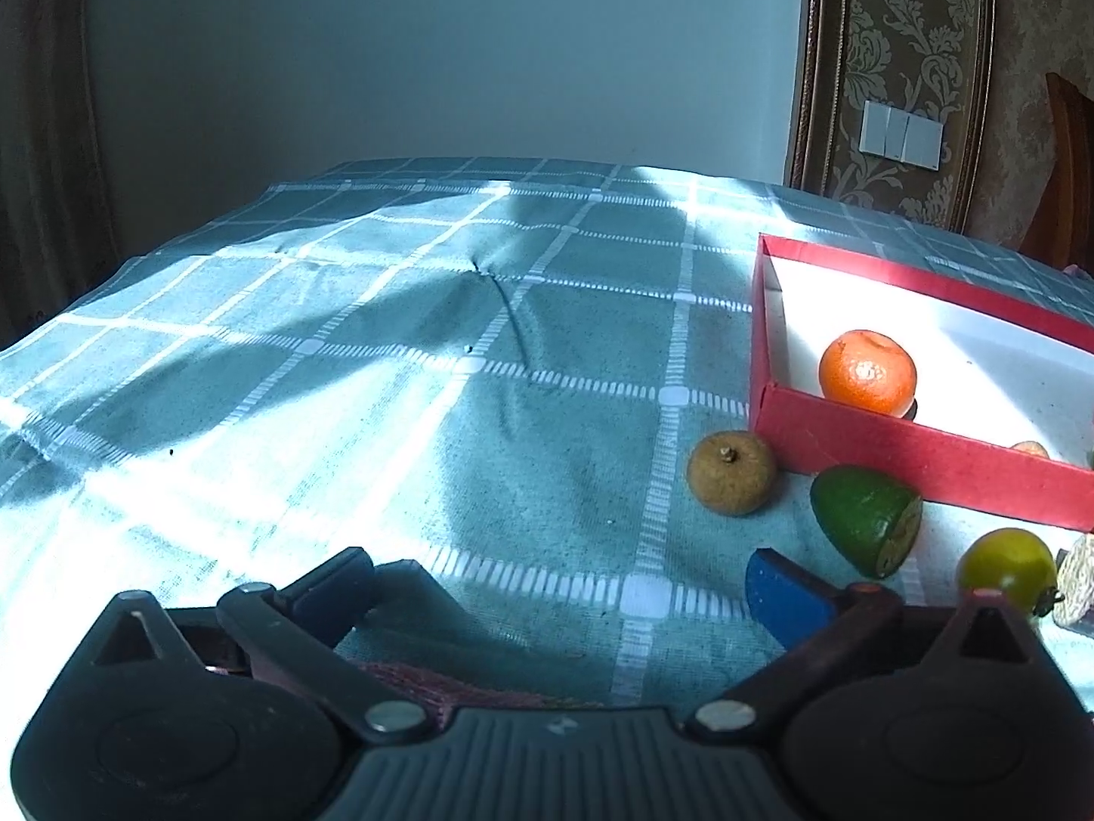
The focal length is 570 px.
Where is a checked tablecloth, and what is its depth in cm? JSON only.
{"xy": [349, 361], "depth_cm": 25.0}
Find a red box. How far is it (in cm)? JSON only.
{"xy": [879, 445], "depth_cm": 17.3}
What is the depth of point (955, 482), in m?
0.17
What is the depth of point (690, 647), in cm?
13.7
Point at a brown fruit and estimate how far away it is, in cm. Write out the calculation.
Position in the image: (731, 472)
Edge pixels: (731, 430), (731, 516)
Apparent span = 516 - 430 = 86 px
True span ≈ 2.7 cm
Depth = focal length * true span / apparent span = 570 * 2.7 / 86 = 17.9 cm
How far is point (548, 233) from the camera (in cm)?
40.2
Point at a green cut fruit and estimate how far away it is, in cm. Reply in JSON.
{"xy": [866, 517], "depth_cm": 14.7}
